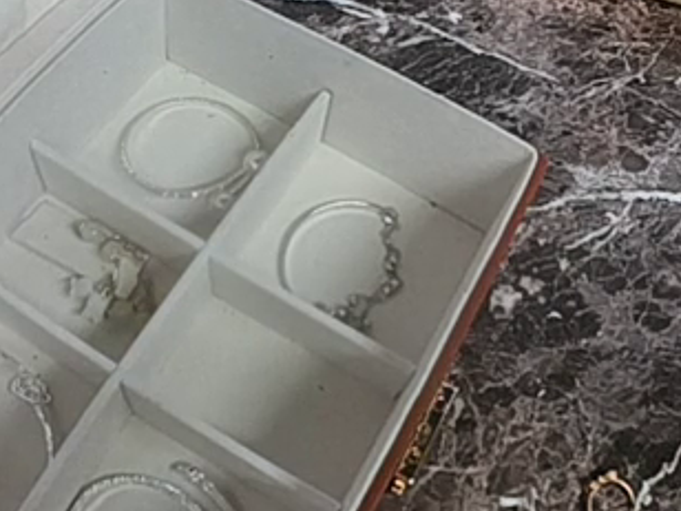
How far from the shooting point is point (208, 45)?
0.999 ft

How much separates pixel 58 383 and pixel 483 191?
0.174m

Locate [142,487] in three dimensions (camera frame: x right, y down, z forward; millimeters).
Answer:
(-67, 78, 242)

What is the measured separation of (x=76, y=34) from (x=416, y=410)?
0.587 feet

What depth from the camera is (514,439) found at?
0.277 m

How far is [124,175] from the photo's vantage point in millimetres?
298

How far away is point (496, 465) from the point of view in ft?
0.889

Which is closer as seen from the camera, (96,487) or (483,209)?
(96,487)

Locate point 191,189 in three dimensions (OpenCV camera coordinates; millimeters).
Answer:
(-59, -26, 296)

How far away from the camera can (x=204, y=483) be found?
0.243m

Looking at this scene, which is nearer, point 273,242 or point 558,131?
point 273,242

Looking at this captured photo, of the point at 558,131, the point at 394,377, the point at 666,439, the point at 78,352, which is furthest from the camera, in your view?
the point at 558,131

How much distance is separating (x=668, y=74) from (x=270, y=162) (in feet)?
0.817

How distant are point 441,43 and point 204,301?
0.610 ft

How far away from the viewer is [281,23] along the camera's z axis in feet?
0.901

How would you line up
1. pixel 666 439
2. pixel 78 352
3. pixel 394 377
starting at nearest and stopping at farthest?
1. pixel 78 352
2. pixel 394 377
3. pixel 666 439

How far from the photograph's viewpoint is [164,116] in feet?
1.031

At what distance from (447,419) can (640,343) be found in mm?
95

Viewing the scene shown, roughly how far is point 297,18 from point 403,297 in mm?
156

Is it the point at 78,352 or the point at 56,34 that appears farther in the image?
the point at 56,34

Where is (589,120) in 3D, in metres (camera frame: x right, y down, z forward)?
(0.124, -0.067, 0.361)

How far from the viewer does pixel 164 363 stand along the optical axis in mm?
261

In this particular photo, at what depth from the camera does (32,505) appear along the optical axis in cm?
20.3
